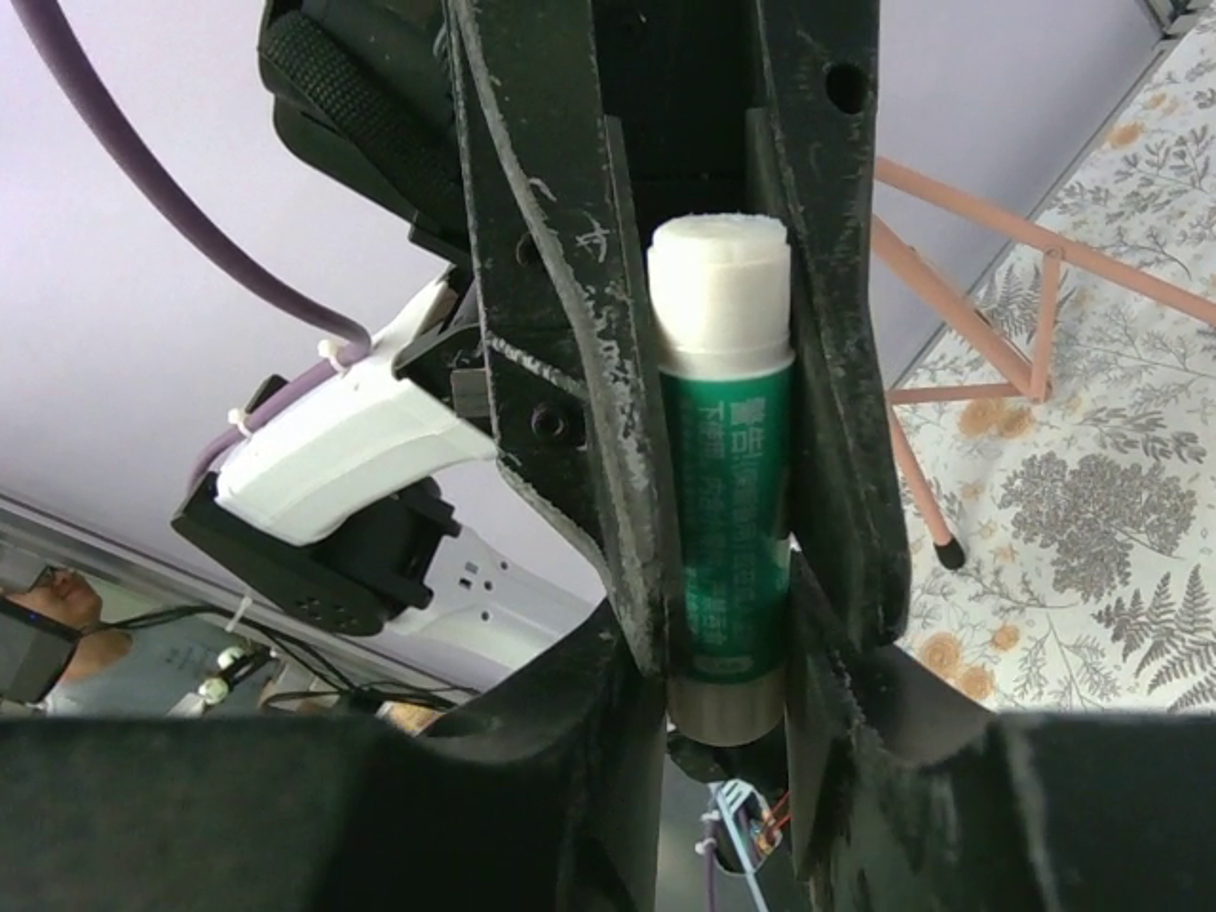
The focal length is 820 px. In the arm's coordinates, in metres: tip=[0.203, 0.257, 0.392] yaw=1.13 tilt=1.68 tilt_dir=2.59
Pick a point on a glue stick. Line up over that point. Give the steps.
Glue stick: at (724, 494)
Going straight down, the gripper lands at: (727, 566)
Error right in the image ≈ 0.030 m
Error up in the image ≈ -0.024 m, after correcting for the viewing angle (in raw pixels, the point is above the landing spot)
Image right, in the arm's axes = (cos(yaw), sin(yaw)) = (cos(1.13), sin(1.13)) = (0.427, 0.904)
Image up, in the arm's axes = (-sin(yaw), cos(yaw)) = (-0.904, 0.427)
Move = error right * image right + error up * image up = 0.030 * (0.427, 0.904) + (-0.024) * (-0.904, 0.427) = (0.035, 0.017) m
New position = tip + move = (0.203, 0.257) + (0.035, 0.017) = (0.238, 0.274) m
Length of the move = sqrt(0.035^2 + 0.017^2) = 0.039 m
Lined up before moving (within 0.02 m)? 0.039 >= 0.02, so no
